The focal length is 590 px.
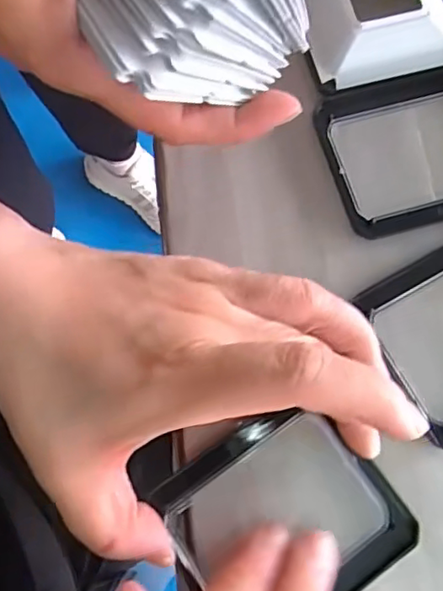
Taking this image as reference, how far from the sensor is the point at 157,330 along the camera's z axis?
0.182 meters

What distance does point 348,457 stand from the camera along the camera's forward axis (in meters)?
0.229

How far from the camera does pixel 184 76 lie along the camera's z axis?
0.174 metres

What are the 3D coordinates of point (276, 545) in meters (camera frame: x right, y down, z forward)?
(0.019, 0.085, 0.207)

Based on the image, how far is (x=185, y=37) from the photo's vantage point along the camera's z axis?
16.6cm

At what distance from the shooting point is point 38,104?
2.775 feet

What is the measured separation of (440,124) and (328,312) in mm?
124

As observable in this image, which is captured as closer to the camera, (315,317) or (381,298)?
(315,317)

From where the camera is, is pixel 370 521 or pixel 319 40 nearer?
pixel 370 521

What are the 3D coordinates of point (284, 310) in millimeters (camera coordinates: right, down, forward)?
(21, 5, 198)

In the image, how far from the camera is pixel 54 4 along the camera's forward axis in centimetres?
16.8

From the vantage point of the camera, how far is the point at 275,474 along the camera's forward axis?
230 millimetres

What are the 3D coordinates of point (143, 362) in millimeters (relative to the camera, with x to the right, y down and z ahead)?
(-23, 20, 178)

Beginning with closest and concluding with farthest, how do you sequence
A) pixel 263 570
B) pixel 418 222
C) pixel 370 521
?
pixel 263 570 → pixel 370 521 → pixel 418 222

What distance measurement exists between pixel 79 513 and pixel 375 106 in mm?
208

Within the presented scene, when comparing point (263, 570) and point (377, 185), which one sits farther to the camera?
point (377, 185)

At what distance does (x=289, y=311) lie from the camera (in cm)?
19.7

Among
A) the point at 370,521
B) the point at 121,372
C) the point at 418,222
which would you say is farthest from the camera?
the point at 418,222

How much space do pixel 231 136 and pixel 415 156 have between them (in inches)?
3.98

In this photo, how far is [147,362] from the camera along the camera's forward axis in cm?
17.7

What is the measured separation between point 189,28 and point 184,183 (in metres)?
0.093

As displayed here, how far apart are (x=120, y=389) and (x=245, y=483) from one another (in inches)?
3.14

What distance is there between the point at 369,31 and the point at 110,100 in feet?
0.456
